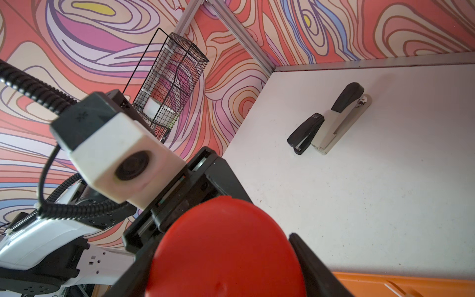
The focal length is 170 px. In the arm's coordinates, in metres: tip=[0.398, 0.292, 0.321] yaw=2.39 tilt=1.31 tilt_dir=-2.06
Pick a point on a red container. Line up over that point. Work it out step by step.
Red container: pixel (220, 250)
Spot straight below the gripper: (230, 243)
Offset right in the image ≈ 0.010 m (measured in the arm's xy plane; from this camera angle, the point appears left of the landing spot)
Offset up in the image ≈ -0.008 m
Image right, in the arm's axes = (cos(yaw), sin(yaw)) = (cos(2.39), sin(2.39)) = (-0.731, 0.683)
Image up, in the arm's axes = (-sin(yaw), cos(yaw)) = (-0.683, -0.731)
Move = offset right · image right + offset up · image up = 0.010 · (-0.731, 0.683) + (-0.008) · (-0.683, -0.731) = (-0.002, 0.013) m
Target = tip + move = (0.398, 0.292) + (-0.002, 0.013) = (0.396, 0.305) m
Distance to move = √((-0.002)² + 0.013²) = 0.013 m
Lined up already (within 0.02 m)? 0.013 < 0.02, so yes
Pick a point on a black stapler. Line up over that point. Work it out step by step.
Black stapler: pixel (306, 133)
Spot straight below the gripper: (230, 243)
Offset right in the image ≈ 0.011 m
Offset up in the image ≈ 0.280 m
Image right, in the arm's axes = (cos(yaw), sin(yaw)) = (cos(2.39), sin(2.39)) = (-0.731, 0.683)
Image up, in the arm's axes = (-sin(yaw), cos(yaw)) = (-0.683, -0.731)
Move = offset right · image right + offset up · image up = 0.011 · (-0.731, 0.683) + 0.280 · (-0.683, -0.731) = (-0.199, -0.197) m
Target = tip + move = (0.398, 0.292) + (-0.199, -0.197) = (0.199, 0.095) m
Distance to move = √((-0.199)² + (-0.197)²) = 0.280 m
Lined up already (within 0.02 m)? 0.280 ≥ 0.02, so no
